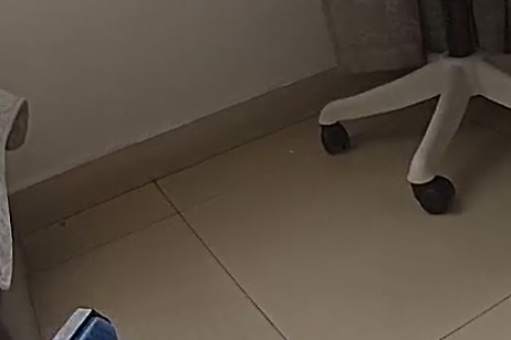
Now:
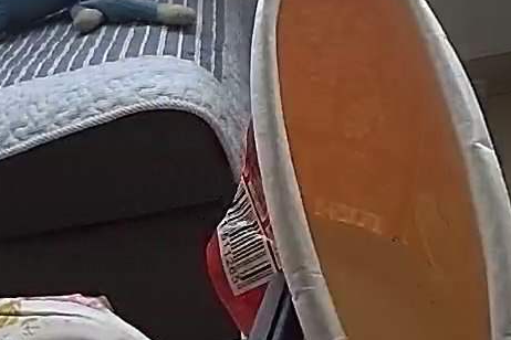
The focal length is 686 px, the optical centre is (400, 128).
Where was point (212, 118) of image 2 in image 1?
out of view
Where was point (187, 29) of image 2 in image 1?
out of view
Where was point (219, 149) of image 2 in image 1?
out of view
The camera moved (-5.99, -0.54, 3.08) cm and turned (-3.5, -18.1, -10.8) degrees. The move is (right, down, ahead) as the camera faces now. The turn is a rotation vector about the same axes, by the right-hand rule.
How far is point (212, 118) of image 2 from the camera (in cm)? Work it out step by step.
Same point in image 1: out of view, so can't triangulate
Depth by eye ≈ 63.5 cm
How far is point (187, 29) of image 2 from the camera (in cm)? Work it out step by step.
Same point in image 1: out of view, so can't triangulate
Depth by eye ≈ 79.1 cm
